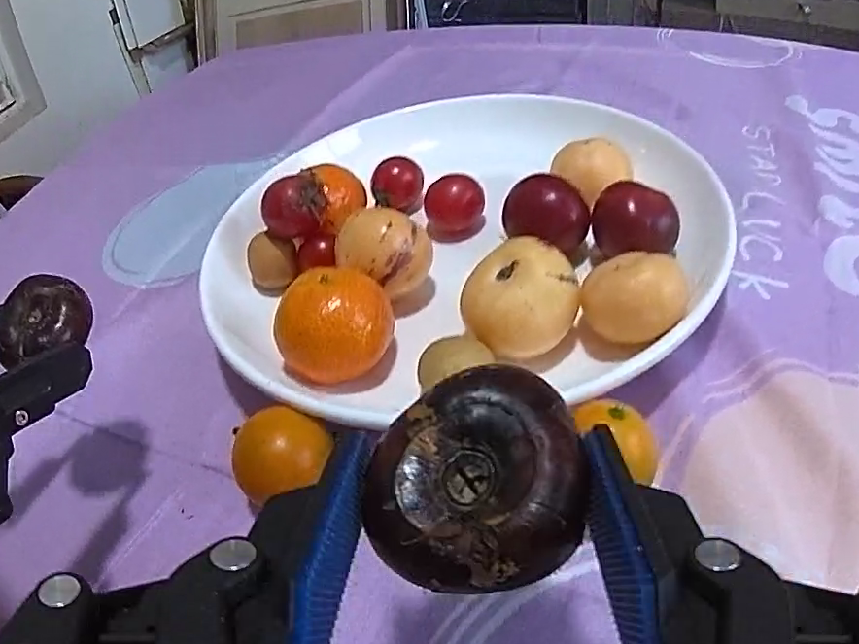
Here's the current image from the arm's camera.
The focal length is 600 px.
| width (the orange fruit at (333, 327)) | 1.9 inches |
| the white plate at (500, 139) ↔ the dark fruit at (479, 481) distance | 11.6 inches |
